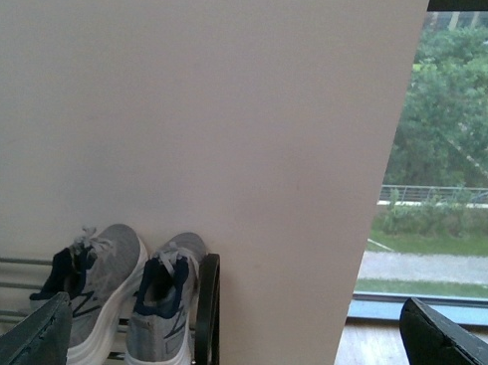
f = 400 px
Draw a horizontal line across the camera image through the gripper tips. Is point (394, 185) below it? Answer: No.
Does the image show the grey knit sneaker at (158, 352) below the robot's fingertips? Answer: Yes.
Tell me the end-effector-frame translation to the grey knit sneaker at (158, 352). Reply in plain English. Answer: The displacement from the fingertips to the grey knit sneaker at (158, 352) in the end-effector frame is 6.4cm left, 30.9cm down and 25.6cm forward.
